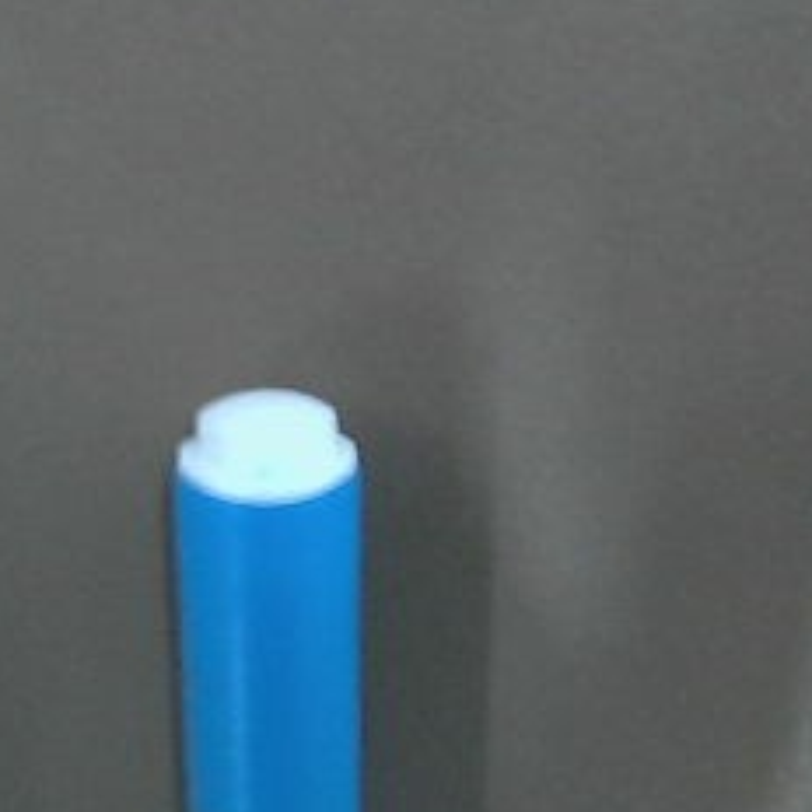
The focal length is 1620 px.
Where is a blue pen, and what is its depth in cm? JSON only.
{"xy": [264, 470], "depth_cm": 13.4}
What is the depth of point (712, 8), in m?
0.13
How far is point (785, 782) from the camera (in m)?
0.15
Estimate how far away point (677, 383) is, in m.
0.14
